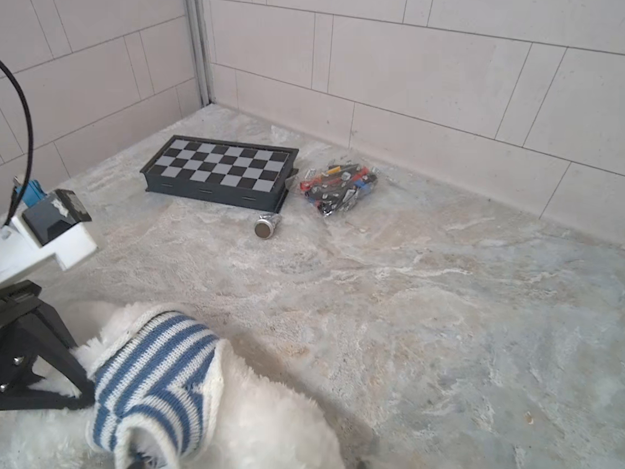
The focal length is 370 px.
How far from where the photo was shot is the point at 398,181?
0.67 m

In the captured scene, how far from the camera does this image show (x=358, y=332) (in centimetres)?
44.2

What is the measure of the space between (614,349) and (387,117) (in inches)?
17.22

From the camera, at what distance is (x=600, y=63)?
0.53m

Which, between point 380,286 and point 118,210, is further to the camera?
point 118,210

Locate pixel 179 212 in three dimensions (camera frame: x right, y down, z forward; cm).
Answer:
(-22.1, -3.1, 58.9)

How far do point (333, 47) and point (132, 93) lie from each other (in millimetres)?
433

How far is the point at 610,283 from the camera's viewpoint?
1.712 feet

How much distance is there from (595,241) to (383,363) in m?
0.35

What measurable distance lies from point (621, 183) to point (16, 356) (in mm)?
693

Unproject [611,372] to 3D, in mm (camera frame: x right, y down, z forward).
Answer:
(296, 133, 431)

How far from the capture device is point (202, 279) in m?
0.49

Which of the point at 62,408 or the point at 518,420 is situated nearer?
the point at 62,408

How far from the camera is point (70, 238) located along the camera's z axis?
0.738ft

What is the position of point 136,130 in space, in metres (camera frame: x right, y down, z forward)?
(-0.407, -0.219, 0.819)

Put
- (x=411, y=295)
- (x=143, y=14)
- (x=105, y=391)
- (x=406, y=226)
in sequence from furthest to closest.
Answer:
(x=143, y=14), (x=406, y=226), (x=411, y=295), (x=105, y=391)

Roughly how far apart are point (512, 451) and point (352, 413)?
141mm

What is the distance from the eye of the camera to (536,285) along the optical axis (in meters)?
0.51

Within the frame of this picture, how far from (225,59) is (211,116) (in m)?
0.12

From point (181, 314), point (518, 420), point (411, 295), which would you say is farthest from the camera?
point (411, 295)

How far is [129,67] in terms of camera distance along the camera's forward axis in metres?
0.76

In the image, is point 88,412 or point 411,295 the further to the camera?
point 411,295

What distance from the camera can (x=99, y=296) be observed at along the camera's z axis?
0.46 m
